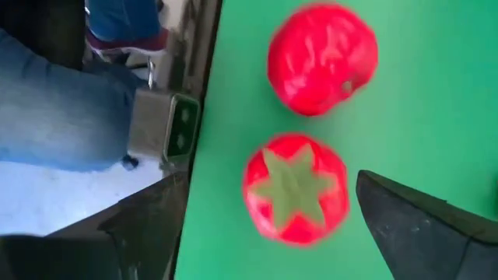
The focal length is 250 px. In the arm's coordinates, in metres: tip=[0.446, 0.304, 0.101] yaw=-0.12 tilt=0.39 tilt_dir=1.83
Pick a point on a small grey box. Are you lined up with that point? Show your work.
Small grey box: pixel (168, 127)
Going straight down, the gripper lands at: (277, 171)
Error right in the image ≈ -0.069 m
Error up in the image ≈ 0.027 m
Image right, in the arm's axes = (cos(yaw), sin(yaw)) = (cos(-0.12), sin(-0.12)) = (0.993, -0.120)
Image up, in the arm's axes = (-sin(yaw), cos(yaw)) = (0.120, 0.993)
Move = error right × image right + error up × image up = -0.069 × (0.993, -0.120) + 0.027 × (0.120, 0.993) = (-0.065, 0.035) m
Target = tip + move = (0.446, 0.304) + (-0.065, 0.035) = (0.381, 0.339) m
Length of the move = √((-0.065)² + 0.035²) = 0.074 m
Lined up (within 0.02 m)? 0.074 ≥ 0.02, so no
